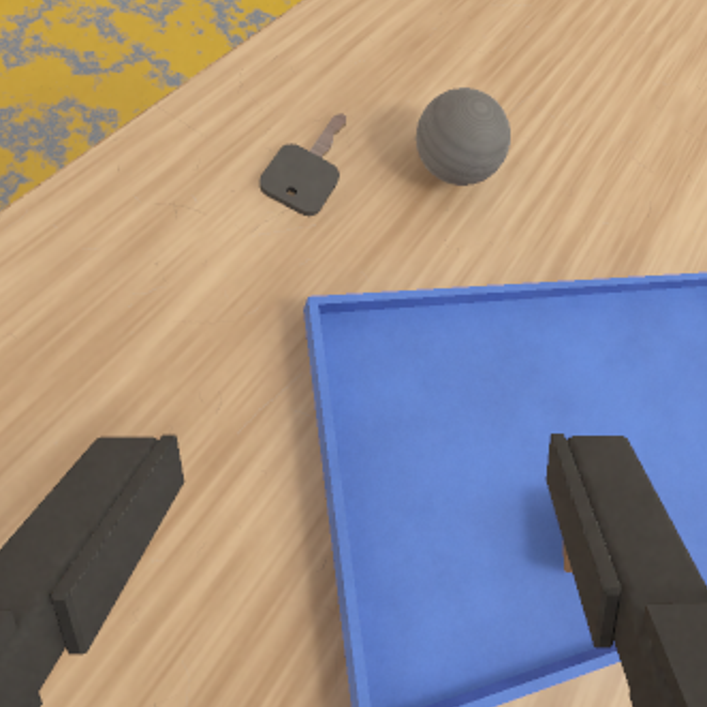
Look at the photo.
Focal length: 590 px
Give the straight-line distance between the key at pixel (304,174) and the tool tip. 15.7 centimetres
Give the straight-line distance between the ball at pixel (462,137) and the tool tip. 15.5 centimetres
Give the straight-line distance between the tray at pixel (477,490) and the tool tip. 11.7 centimetres
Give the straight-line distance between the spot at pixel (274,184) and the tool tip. 15.3 centimetres
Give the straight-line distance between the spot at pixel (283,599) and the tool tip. 10.6 centimetres
